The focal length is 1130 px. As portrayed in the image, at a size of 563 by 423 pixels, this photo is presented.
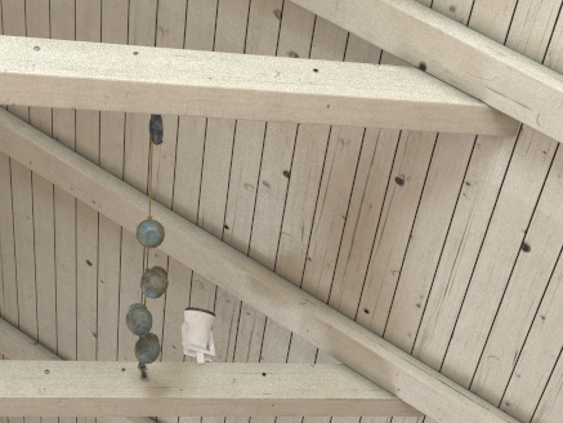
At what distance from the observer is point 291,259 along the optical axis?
208 centimetres

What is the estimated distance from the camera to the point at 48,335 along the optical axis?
2700 millimetres

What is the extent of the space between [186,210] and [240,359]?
32cm

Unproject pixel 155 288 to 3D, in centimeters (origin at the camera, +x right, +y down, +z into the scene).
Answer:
(-19, 11, 170)

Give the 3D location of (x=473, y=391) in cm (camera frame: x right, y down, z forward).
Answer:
(33, 31, 194)

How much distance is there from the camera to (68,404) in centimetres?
191

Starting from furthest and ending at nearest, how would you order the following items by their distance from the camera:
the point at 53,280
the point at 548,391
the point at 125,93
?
the point at 53,280
the point at 548,391
the point at 125,93

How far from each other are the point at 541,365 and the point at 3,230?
4.34ft

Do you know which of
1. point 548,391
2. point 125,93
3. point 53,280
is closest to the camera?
point 125,93

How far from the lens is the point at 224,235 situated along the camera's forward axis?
216 cm

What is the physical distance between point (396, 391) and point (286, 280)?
0.29 metres

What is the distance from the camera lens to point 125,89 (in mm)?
1566

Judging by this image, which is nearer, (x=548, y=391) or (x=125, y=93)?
(x=125, y=93)

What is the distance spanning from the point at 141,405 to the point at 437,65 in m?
0.75

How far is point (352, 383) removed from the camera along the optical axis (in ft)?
6.62

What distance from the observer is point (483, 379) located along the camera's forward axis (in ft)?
6.28

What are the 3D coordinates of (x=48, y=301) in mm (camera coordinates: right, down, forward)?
(-530, 205, 2630)

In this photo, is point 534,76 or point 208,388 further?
point 208,388

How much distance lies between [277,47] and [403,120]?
0.34 metres

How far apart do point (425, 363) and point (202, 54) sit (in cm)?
69

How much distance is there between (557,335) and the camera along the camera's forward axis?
1780mm

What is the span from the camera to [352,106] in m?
1.62

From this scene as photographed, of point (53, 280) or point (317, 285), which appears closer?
point (317, 285)
